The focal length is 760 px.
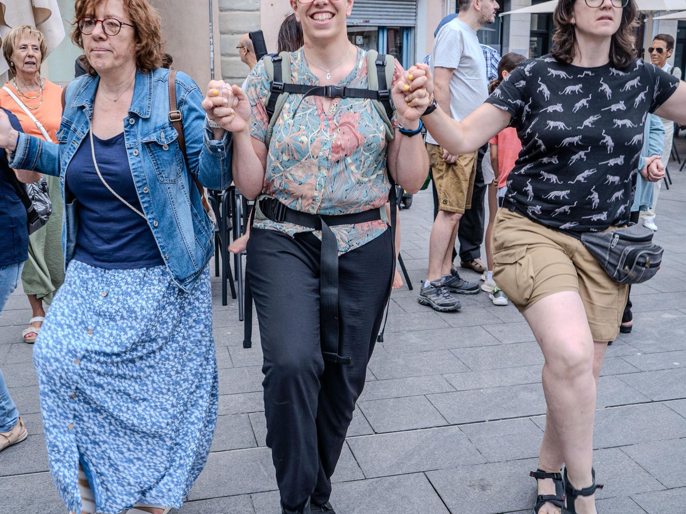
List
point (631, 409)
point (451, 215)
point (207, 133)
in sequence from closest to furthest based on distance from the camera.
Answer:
point (207, 133) < point (631, 409) < point (451, 215)

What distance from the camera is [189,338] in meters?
2.89

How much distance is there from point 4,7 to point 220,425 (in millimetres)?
3387

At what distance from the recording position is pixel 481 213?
21.8 feet

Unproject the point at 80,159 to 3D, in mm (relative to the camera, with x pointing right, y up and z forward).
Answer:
(-951, 355, 2742)

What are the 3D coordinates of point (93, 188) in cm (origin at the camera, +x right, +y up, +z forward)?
(-90, 25, 272)

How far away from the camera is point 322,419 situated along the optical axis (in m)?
2.78

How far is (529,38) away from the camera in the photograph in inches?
724

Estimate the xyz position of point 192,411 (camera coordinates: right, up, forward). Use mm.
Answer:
(-574, -585, 2914)

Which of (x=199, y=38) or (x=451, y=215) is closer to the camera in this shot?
(x=451, y=215)

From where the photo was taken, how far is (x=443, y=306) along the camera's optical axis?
557 centimetres

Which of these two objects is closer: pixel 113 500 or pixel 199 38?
pixel 113 500

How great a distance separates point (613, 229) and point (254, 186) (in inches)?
53.8

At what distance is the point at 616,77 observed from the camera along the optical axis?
9.20 feet

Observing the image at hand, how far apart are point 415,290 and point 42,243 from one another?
9.38 ft

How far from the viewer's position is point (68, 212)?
277 cm

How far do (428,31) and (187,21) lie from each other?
5358 millimetres

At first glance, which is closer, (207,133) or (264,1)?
(207,133)

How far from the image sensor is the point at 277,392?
8.15 ft

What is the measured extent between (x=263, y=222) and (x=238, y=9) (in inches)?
501

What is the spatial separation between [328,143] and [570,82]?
3.13 feet

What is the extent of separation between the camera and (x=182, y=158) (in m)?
2.82

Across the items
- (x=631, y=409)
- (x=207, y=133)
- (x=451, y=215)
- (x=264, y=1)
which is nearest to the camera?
(x=207, y=133)
